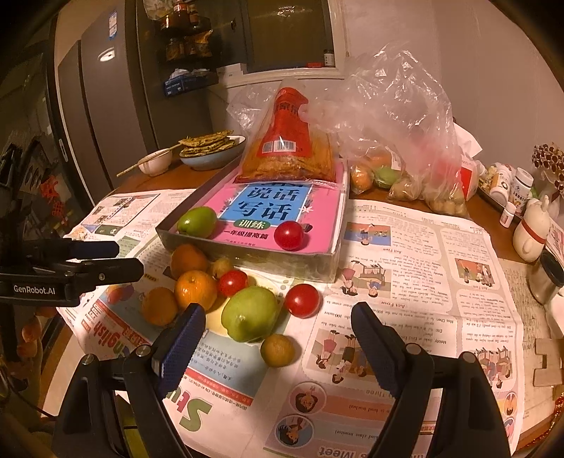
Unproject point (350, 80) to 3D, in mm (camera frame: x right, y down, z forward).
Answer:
(117, -276, 267)

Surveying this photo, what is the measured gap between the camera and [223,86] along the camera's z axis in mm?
1113

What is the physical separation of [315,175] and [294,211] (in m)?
0.09

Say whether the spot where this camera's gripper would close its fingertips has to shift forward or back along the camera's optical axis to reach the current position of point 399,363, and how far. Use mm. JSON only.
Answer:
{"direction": "back", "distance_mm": 67}

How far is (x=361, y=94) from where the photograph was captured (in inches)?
10.51

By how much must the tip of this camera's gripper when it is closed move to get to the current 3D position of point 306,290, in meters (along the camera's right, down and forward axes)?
(0.021, 0.001, 0.052)

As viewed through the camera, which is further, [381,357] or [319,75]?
[319,75]

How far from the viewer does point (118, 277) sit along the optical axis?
0.13 meters

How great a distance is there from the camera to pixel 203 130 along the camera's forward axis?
1.21 metres

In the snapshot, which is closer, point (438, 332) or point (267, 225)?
point (438, 332)

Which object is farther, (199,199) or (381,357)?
(199,199)

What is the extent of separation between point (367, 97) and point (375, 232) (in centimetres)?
21.9

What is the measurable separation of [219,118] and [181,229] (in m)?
1.37

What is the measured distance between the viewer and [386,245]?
0.803ft

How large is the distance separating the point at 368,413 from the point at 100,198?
1785 mm

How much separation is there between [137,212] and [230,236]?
0.27 metres

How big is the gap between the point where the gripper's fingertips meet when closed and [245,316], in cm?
4.1

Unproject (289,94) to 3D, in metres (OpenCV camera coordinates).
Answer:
(0.019, -0.295, 0.346)

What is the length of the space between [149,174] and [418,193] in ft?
2.18

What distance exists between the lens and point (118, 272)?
12.6cm

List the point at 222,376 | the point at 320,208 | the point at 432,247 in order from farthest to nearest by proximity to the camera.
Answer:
1. the point at 320,208
2. the point at 432,247
3. the point at 222,376

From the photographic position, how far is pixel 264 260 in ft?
0.70

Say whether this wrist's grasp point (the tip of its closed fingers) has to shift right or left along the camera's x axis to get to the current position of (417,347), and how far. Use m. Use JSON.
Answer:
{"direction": "right", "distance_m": 0.055}

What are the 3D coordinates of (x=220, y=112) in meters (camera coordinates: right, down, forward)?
(-0.408, -0.915, 1.241)

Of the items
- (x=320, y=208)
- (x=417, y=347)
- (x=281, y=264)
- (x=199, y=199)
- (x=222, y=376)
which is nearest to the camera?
(x=417, y=347)

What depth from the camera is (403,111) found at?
22.7 centimetres

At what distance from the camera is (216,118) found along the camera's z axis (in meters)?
1.27
